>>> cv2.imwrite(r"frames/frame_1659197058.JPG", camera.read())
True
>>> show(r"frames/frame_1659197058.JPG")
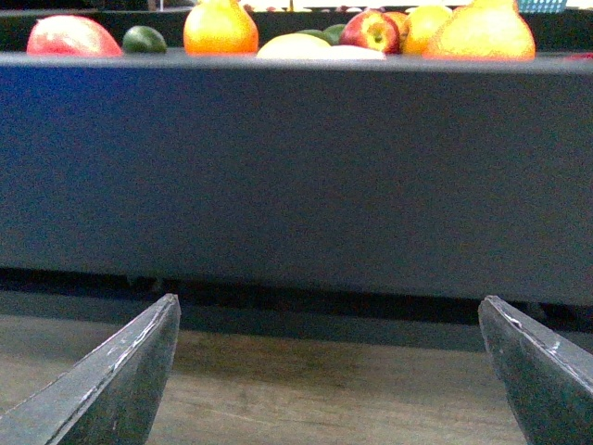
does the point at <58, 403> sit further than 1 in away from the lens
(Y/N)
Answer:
Y.
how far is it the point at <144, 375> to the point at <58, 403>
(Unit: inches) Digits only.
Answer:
0.8
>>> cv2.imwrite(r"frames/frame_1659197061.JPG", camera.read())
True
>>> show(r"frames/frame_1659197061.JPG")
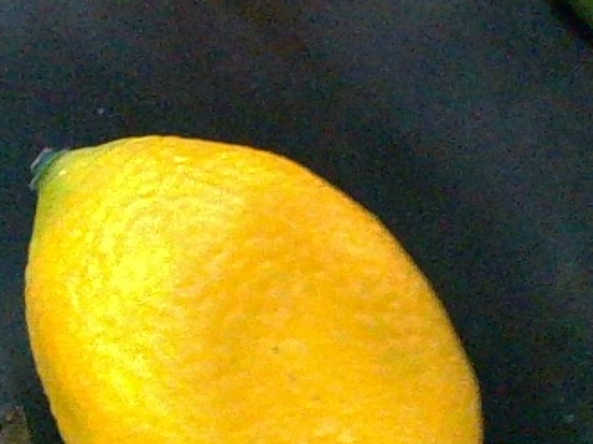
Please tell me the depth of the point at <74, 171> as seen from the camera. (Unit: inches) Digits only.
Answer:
4.3
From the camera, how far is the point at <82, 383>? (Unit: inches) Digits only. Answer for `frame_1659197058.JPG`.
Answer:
2.6
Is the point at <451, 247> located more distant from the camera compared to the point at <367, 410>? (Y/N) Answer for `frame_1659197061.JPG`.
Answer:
Y.
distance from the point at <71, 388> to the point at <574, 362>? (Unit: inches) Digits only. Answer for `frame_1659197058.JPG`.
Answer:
3.7
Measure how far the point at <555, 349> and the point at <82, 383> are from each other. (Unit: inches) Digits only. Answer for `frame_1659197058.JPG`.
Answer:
3.6
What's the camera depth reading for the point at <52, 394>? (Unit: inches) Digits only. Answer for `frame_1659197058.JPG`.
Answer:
2.5
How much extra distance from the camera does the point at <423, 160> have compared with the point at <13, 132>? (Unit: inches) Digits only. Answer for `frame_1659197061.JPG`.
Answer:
1.1
